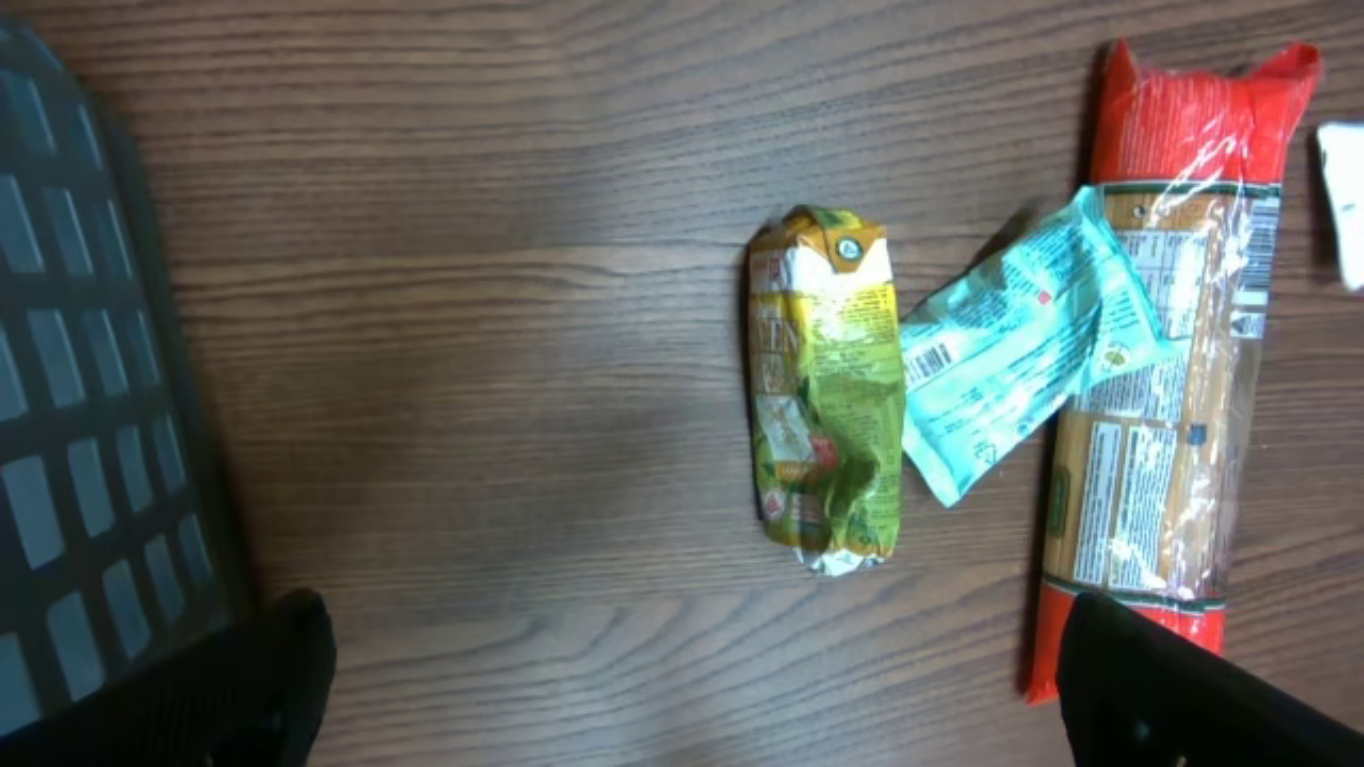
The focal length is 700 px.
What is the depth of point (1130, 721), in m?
0.075
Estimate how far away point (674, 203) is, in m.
0.296
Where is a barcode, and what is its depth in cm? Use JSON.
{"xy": [926, 365], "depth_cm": 29.8}
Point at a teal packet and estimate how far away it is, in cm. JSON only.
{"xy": [1038, 327], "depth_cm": 29.1}
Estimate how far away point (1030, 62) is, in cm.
30.7
